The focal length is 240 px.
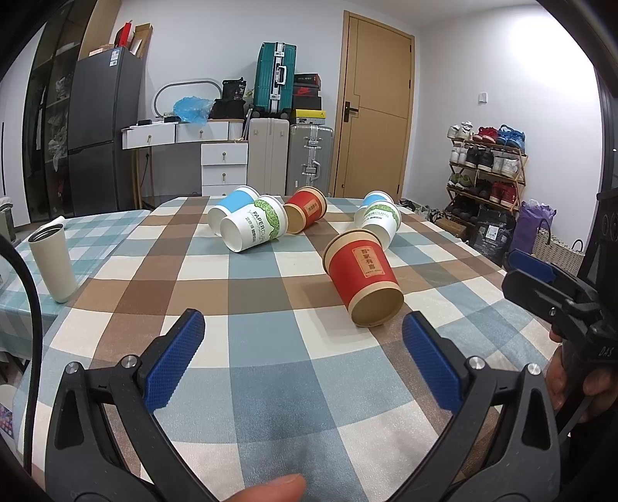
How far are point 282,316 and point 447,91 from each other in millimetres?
2823

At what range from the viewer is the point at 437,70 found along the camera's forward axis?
6.098ft

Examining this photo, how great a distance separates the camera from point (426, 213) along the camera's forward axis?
213.1cm

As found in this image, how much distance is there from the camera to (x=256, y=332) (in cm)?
20.3

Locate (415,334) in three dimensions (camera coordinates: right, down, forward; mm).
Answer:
(52, 42, 96)

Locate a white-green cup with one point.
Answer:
(253, 228)

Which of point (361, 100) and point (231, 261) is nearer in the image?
point (231, 261)

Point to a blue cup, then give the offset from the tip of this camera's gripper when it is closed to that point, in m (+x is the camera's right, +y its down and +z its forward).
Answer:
(232, 202), offset (-0.117, -0.103, 0.248)

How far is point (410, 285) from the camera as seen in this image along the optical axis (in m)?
0.294

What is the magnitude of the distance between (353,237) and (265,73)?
1.795 metres

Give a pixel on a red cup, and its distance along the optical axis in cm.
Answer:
(363, 278), 20.7 cm

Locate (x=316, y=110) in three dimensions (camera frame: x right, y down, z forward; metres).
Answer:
(0.111, -1.107, 1.755)

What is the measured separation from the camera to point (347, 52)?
1890 mm

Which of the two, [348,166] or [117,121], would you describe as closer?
[117,121]

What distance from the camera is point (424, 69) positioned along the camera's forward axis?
203.9cm

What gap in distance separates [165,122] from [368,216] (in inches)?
66.83

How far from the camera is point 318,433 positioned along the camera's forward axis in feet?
0.391

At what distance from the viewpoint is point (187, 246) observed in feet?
1.116

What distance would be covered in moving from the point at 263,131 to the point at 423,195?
6.253ft

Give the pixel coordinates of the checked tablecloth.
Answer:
[270, 347]

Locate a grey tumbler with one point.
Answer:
(52, 263)

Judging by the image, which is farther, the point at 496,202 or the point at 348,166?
the point at 348,166
